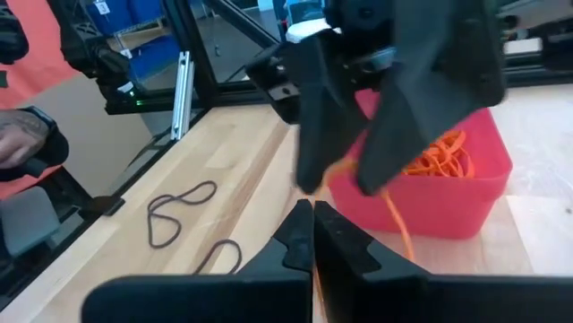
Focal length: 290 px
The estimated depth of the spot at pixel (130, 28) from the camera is 271 cm.
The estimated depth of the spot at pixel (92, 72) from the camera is 57 cm.
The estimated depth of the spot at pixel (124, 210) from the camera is 35 cm.
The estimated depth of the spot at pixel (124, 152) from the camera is 209 cm.
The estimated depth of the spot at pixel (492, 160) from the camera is 21 cm.
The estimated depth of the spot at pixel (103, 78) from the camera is 59 cm.
